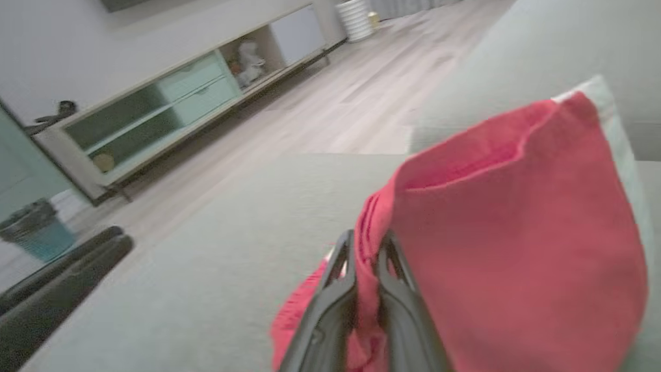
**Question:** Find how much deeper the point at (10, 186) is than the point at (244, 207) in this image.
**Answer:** About 1.489 m

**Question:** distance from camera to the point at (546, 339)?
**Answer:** About 0.119 m

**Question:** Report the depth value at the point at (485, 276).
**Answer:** About 0.123 m

